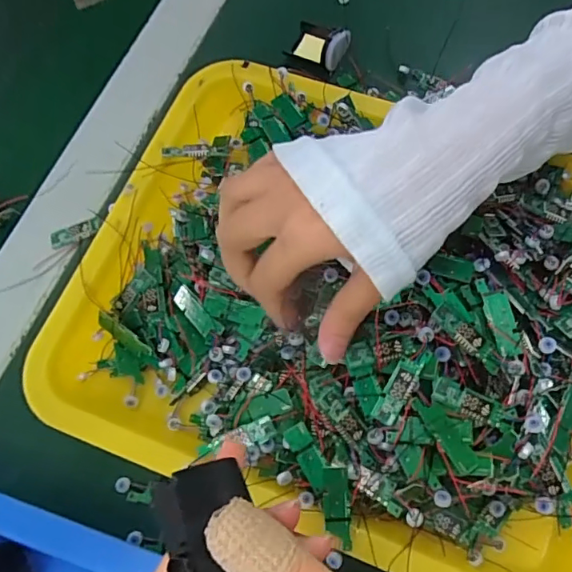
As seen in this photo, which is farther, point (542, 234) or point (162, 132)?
point (162, 132)

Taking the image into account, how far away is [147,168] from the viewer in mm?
325

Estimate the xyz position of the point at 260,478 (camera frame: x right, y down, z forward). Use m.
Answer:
(-0.012, 0.101, 0.264)

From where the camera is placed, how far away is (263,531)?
14.7 centimetres

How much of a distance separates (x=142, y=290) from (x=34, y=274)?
0.09m

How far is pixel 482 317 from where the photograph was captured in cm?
25.1

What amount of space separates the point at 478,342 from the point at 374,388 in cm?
5.7

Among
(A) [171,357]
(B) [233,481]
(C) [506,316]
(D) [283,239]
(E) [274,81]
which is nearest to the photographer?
(B) [233,481]

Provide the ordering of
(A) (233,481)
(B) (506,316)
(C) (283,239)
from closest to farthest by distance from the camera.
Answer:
(A) (233,481), (C) (283,239), (B) (506,316)

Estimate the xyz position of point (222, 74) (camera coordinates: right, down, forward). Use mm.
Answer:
(-41, -145, 360)

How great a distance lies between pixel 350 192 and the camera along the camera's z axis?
207 mm

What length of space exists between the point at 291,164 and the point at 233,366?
118mm

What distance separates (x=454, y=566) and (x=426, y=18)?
39.7cm

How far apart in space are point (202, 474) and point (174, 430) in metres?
0.13

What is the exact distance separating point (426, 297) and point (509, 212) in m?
0.07

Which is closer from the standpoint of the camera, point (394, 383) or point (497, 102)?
point (497, 102)

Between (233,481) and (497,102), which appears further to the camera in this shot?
(497,102)

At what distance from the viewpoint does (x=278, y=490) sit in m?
0.26

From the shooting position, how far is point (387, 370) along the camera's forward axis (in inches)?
10.06

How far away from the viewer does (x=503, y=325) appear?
247 mm

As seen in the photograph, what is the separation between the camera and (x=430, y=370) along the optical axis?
254 millimetres

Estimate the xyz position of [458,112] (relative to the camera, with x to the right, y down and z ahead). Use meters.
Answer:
(0.074, -0.074, 0.210)

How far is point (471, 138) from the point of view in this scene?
203 millimetres
